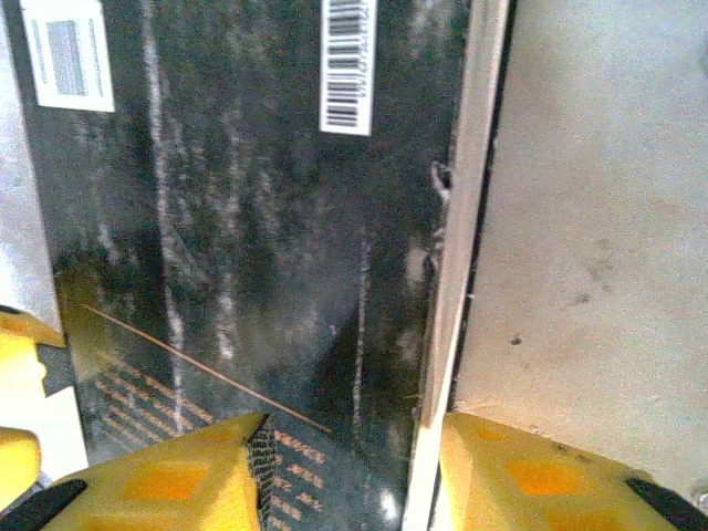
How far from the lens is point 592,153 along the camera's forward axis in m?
0.072

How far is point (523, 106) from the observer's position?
0.075 meters

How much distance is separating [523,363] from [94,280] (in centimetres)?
12.5

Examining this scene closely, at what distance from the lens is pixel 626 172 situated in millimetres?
70

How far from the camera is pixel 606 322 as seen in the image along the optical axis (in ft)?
0.254

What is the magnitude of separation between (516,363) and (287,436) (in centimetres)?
5.8

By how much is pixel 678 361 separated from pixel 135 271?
0.415 feet

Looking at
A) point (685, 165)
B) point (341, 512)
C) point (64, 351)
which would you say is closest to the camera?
point (685, 165)

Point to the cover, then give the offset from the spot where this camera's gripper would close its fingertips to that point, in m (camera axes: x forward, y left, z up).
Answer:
(243, 221), offset (0.000, 0.024, 0.046)

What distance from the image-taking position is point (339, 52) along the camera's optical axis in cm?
7.3

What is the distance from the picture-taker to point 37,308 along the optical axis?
19.8 cm

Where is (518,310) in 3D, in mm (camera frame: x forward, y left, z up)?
(85, -32, -8)

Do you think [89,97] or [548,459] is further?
[89,97]

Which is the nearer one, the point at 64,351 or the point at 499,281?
the point at 499,281

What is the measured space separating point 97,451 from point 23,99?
0.420 feet

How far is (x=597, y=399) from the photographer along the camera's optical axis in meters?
0.082

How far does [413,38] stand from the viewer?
68 millimetres

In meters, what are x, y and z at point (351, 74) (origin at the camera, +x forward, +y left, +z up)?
(0.073, 0.001, 0.033)
